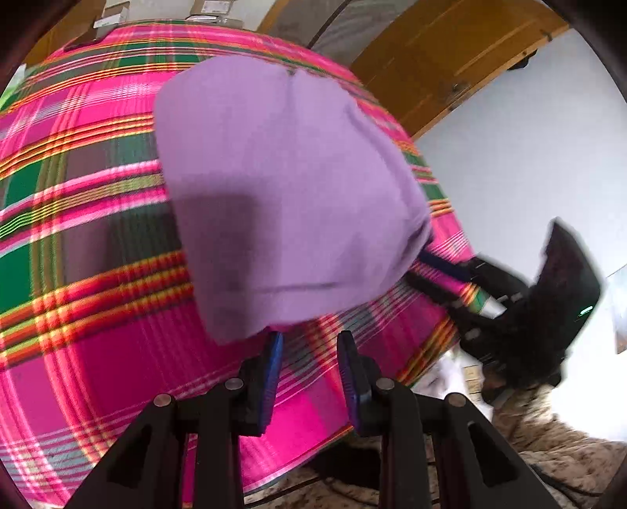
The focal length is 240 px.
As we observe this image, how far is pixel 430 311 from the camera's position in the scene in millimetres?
221

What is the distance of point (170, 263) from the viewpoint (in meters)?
0.113

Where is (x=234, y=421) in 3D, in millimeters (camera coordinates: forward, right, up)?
(61, -23, -45)

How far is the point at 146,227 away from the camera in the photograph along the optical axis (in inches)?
4.38

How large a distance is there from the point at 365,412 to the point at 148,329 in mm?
103

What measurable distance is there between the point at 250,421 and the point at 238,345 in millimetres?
59

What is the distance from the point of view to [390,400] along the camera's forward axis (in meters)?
0.067

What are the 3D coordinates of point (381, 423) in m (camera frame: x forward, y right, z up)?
(0.063, 0.023, -0.047)

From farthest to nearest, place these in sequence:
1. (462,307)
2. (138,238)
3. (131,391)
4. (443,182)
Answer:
(443,182) → (462,307) → (138,238) → (131,391)

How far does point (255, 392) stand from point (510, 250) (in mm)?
1242

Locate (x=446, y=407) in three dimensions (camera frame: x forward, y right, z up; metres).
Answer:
(0.062, 0.046, -0.045)

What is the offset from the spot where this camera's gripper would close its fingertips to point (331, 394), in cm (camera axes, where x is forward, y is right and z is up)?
(0.2, 1.3, -3.8)

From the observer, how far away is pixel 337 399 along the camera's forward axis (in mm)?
133

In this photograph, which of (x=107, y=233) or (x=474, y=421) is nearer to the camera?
(x=474, y=421)

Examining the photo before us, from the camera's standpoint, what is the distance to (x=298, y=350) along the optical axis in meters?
0.134

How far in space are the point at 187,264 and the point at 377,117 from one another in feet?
1.512

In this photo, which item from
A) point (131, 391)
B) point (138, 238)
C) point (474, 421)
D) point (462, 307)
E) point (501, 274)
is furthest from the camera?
point (501, 274)

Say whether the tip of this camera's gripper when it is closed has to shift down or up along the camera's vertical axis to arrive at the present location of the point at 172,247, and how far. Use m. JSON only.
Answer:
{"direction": "up", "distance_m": 0.050}

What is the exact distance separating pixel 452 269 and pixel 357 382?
0.149 meters

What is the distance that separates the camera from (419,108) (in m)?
0.903

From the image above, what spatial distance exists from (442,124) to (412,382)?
119.4cm

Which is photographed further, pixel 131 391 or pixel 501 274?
pixel 501 274

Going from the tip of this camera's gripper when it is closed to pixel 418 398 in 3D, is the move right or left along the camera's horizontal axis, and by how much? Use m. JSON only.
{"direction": "right", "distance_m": 0.039}

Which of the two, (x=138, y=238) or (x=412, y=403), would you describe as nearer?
(x=412, y=403)

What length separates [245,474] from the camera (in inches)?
3.47

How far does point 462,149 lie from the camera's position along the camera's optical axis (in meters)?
0.860

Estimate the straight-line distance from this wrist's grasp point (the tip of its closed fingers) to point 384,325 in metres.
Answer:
0.075
